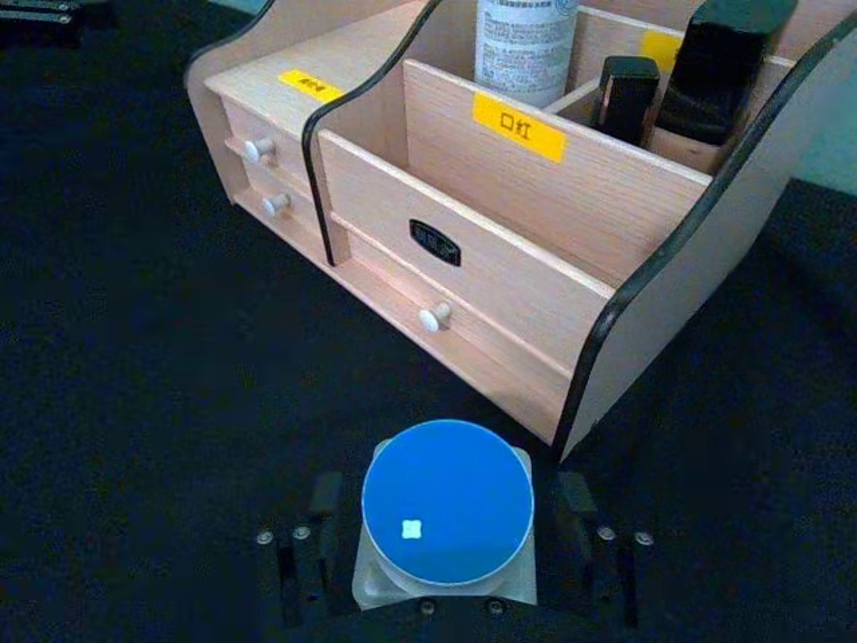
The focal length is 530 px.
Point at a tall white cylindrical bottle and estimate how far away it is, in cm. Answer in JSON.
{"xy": [525, 36], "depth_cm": 22.1}
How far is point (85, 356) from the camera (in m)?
0.280
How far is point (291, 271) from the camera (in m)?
0.318
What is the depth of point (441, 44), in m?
0.272
